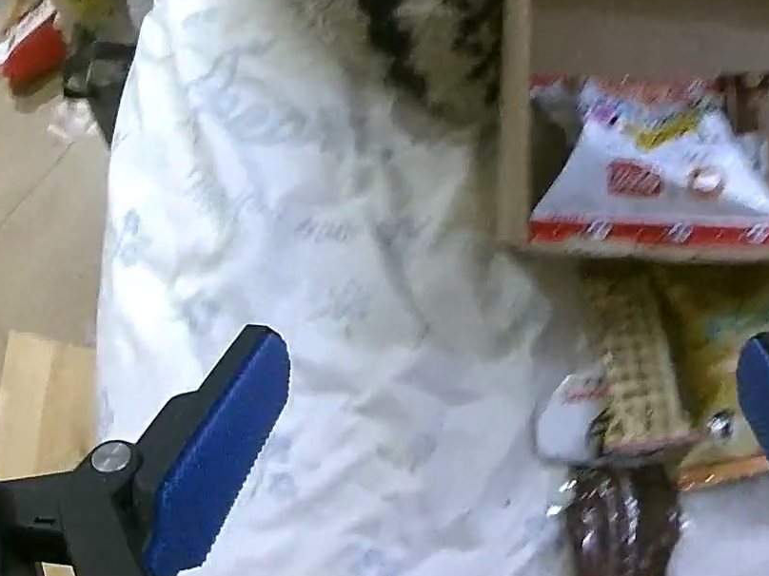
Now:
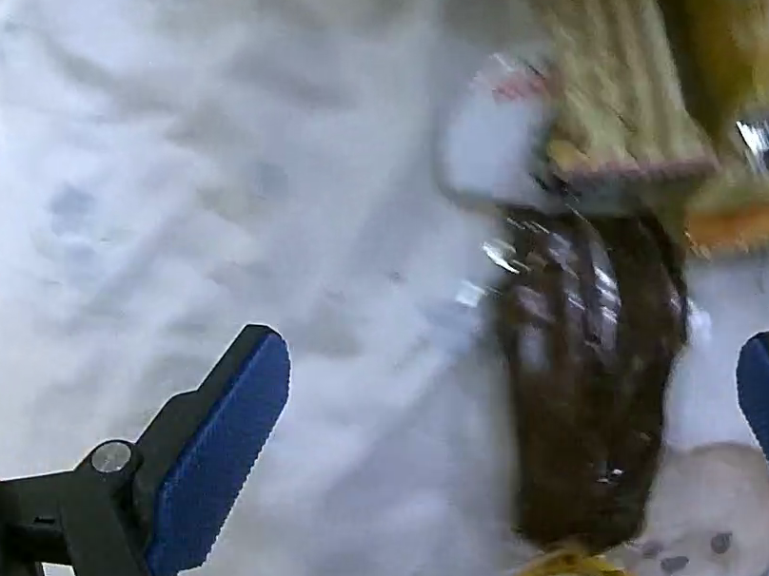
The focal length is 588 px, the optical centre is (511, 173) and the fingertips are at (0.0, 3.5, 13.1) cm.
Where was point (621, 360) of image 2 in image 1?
[640, 548]
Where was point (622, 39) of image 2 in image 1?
[645, 371]
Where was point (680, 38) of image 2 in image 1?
[679, 364]
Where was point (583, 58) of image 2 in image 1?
[622, 383]
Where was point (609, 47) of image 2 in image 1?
[637, 376]
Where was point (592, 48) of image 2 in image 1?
[627, 377]
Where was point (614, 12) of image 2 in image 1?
[641, 356]
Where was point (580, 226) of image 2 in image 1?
[616, 473]
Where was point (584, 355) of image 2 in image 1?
[619, 545]
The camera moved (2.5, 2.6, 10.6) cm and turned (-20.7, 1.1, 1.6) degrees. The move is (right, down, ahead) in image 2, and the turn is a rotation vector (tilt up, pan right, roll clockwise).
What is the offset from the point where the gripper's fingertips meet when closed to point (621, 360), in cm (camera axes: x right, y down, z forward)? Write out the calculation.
In image 1: (640, 548)
Lens distortion: too large to triangulate
Estimated depth: about 13.8 cm
Right of the camera: about 2.7 cm
Down from the camera: about 4.6 cm
Offset = (right, down, depth) - fingertips = (2.7, 4.6, 13.8) - (0.0, 3.5, 13.1) = (2.7, 1.1, 0.7) cm
Is that point where the fingertips would close? maybe
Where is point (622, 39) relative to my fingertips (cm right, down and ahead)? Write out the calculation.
In image 1: (645, 371)
Lens distortion: too large to triangulate
Estimated depth: about 13.9 cm
Right of the camera: about 2.7 cm
Down from the camera: about -3.3 cm
Offset = (right, down, depth) - fingertips = (2.7, -3.3, 13.9) - (0.0, 3.5, 13.1) = (2.7, -6.8, 0.8) cm
Is that point where the fingertips would close? no
